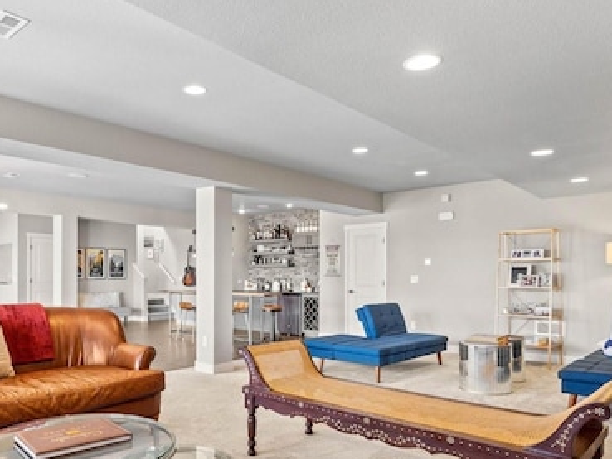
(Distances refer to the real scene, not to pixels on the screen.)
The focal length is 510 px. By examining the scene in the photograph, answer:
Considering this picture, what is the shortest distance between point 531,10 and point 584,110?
5.41 ft

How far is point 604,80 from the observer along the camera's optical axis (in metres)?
3.34

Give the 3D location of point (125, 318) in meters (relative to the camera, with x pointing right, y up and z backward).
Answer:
(-4.45, -2.20, -11.90)

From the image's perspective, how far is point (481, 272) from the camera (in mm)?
7944

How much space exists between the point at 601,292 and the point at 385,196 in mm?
3329

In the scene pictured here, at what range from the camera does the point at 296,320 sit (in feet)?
32.1

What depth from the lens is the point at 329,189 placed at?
775 centimetres

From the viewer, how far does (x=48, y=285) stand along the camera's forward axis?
33.2 ft

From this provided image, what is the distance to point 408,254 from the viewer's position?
8.60m

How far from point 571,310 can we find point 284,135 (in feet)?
15.8

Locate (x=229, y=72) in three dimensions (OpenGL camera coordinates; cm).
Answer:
(-55, 108, -365)

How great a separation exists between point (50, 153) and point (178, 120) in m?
1.17

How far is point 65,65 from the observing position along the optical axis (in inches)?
132

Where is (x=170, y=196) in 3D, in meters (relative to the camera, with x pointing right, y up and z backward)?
(-2.41, 0.57, -8.81)

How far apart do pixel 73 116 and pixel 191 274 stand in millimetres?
8167

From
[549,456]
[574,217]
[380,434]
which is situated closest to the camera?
[549,456]

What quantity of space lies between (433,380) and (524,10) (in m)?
4.30

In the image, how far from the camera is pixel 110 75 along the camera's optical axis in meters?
3.56

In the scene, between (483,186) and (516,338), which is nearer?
(516,338)

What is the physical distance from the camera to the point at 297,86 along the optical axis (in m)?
4.01

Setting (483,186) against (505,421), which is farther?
(483,186)

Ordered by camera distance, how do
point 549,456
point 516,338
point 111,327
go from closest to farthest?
point 549,456 → point 111,327 → point 516,338
